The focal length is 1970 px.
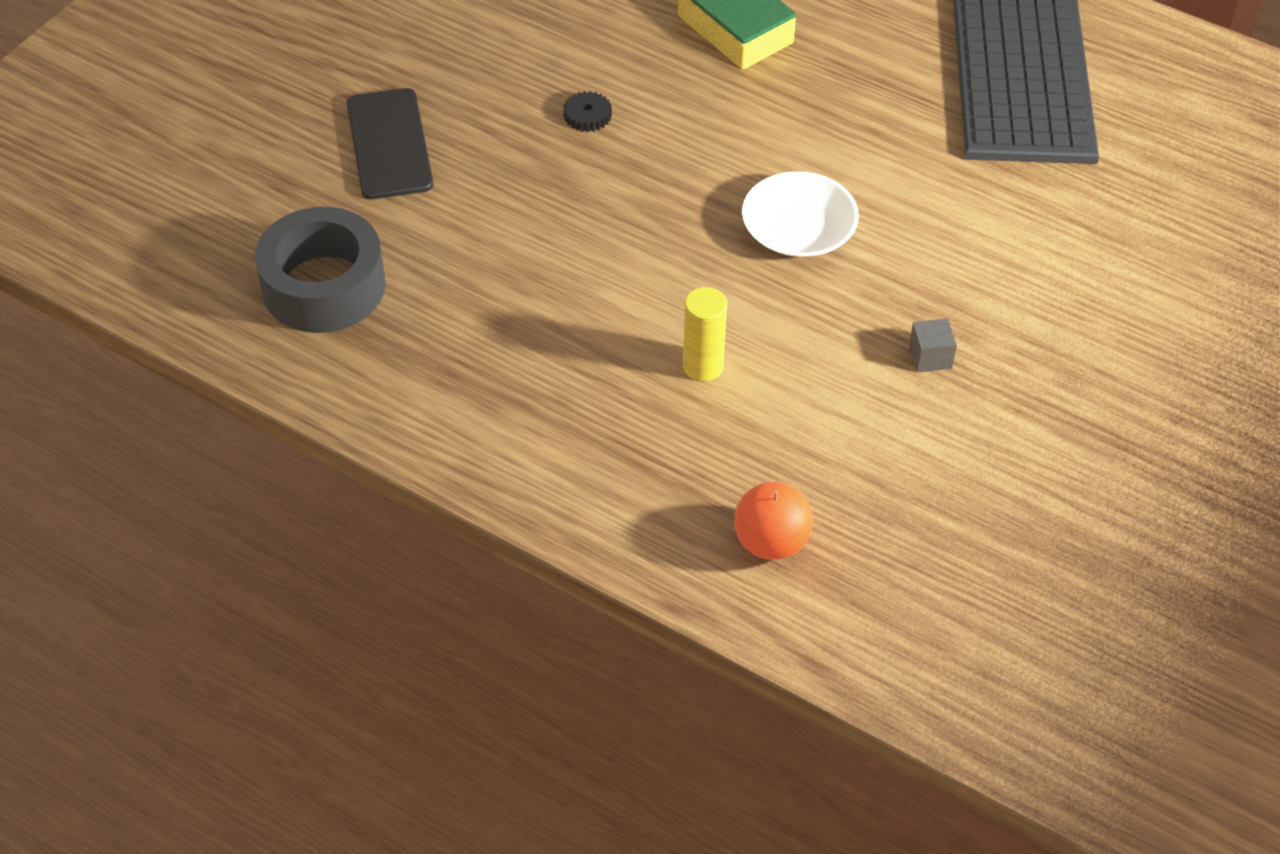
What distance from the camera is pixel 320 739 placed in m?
2.32

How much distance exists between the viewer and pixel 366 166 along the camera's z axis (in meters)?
1.93

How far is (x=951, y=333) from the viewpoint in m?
1.77

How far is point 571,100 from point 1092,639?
0.76 m

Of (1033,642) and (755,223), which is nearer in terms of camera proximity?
(1033,642)

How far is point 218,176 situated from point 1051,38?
0.86 meters

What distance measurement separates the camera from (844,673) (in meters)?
1.59

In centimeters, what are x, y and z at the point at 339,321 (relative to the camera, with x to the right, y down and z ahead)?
(-27.5, -9.6, 180.5)

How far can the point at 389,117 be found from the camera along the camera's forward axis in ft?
6.48

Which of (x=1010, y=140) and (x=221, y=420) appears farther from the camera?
(x=221, y=420)

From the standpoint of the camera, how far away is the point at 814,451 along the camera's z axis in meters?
1.73

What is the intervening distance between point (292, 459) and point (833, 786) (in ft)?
2.71

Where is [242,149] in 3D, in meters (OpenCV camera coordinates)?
(-0.394, -0.275, 1.958)

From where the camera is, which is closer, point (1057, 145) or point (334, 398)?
point (334, 398)

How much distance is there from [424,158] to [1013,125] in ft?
1.92

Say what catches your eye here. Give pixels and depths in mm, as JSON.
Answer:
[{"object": "bowl", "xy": [800, 214], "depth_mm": 1901}, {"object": "phone", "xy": [389, 143], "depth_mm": 1953}]

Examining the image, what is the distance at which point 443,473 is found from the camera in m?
1.71

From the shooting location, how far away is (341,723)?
233.7cm
